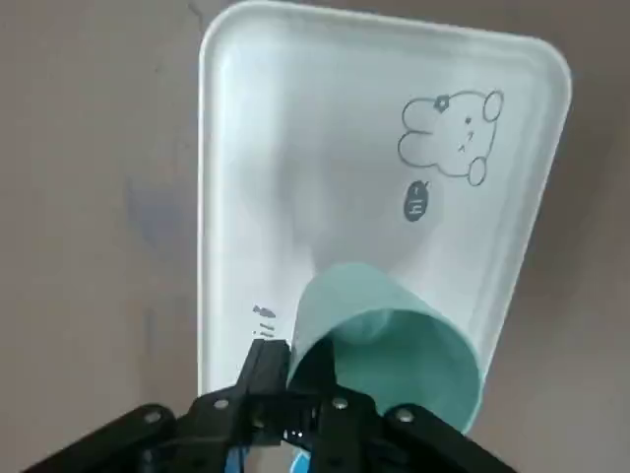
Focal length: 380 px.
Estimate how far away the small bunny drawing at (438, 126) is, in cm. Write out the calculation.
Real span: about 6.2 cm
Opposite edges: (402, 118), (493, 139)
Span in pixels = sqrt((493 - 402)^2 + (139 - 118)^2) = 93 px
Distance = focal length * real span / span in pixels = 380 * 6.2 / 93 = 25.3 cm
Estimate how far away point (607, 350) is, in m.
0.310
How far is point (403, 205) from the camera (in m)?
0.256
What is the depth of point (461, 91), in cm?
23.3
